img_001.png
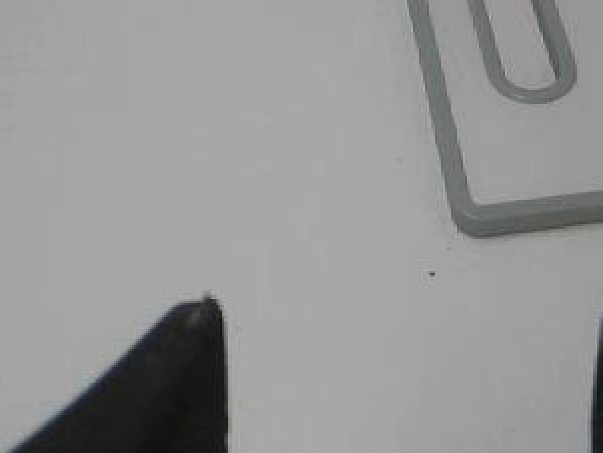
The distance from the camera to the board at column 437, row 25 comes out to 44.8 cm.
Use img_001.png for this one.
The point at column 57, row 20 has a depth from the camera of 48.0 cm.
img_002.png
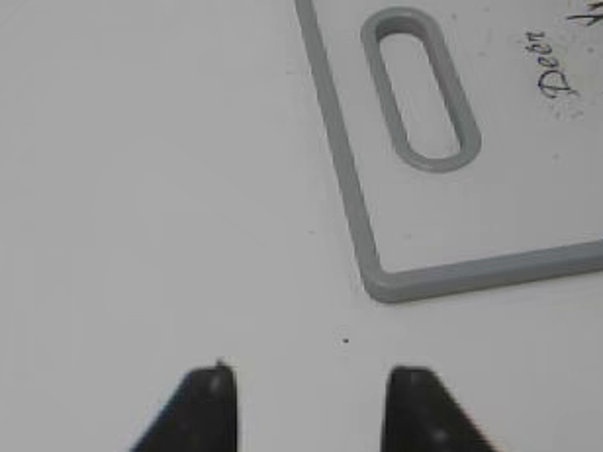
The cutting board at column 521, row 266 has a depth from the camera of 39.6 cm.
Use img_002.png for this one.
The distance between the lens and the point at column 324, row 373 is 38.0 cm.
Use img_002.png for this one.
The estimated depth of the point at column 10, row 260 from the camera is 42.1 cm.
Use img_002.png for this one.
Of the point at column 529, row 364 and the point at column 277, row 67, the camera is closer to the point at column 529, row 364.
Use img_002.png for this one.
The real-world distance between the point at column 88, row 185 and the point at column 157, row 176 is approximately 3.2 cm.
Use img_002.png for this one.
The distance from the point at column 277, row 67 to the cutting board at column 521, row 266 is 16.6 cm.
